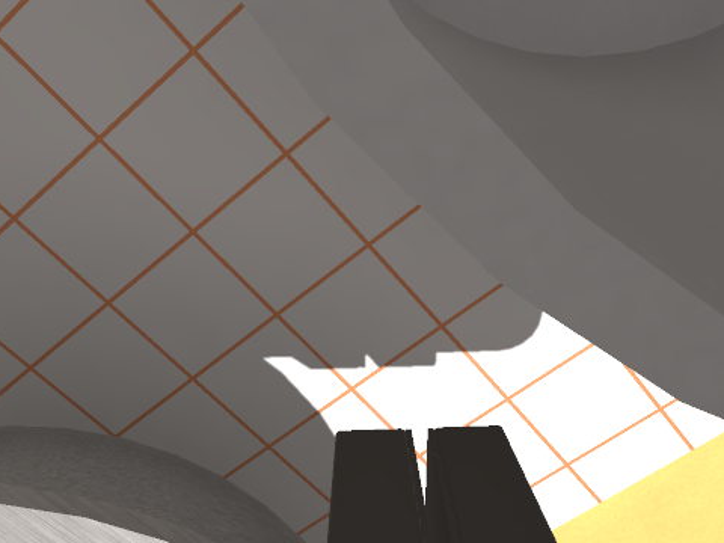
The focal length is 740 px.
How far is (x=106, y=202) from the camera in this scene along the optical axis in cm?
10.6

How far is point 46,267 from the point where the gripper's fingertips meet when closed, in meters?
0.06

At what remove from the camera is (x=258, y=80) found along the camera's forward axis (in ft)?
0.33

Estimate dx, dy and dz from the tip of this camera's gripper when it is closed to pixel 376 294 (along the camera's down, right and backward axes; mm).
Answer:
(-22, -5, -22)

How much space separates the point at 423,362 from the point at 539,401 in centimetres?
2.1

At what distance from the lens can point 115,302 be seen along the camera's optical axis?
0.372 feet

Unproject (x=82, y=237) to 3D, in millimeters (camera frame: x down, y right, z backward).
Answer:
(-5, -42, -108)

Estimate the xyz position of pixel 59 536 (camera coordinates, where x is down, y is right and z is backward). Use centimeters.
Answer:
(4.7, -5.3, -12.9)

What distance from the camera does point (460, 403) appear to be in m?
0.12

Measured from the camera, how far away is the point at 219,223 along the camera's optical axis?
108mm

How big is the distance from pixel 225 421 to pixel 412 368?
33 mm

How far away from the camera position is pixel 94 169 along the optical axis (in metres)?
0.10

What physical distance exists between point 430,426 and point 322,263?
3.6 cm

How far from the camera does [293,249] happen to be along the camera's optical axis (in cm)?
11.1

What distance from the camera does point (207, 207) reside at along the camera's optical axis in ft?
0.35

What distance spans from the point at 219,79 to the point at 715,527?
0.391 feet

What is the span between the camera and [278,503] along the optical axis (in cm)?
13.3

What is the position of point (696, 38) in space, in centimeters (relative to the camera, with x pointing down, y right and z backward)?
(-2.9, 4.2, -9.5)

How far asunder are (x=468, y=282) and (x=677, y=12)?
4.6 cm

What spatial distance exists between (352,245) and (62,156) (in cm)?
4.3
